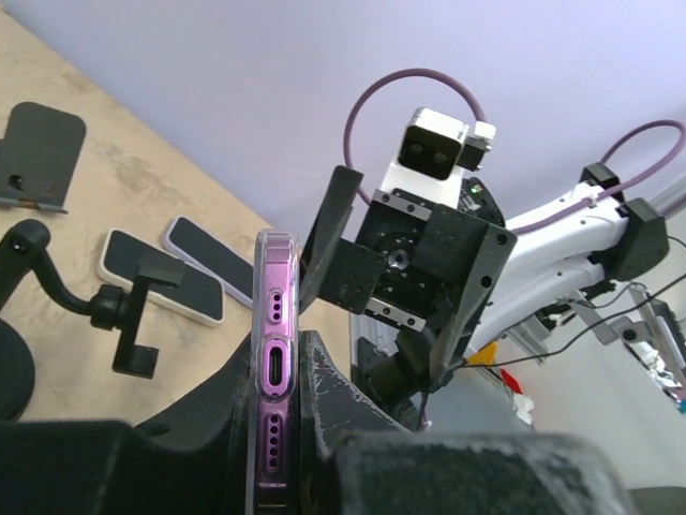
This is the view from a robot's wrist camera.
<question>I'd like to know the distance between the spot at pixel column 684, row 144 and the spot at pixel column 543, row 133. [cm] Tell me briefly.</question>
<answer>Around 22.0 cm, point to point.</answer>
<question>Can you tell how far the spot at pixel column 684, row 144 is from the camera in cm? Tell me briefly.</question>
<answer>About 77.7 cm.</answer>
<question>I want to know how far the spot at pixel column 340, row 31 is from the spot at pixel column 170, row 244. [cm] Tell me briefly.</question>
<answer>They're about 41.4 cm apart.</answer>
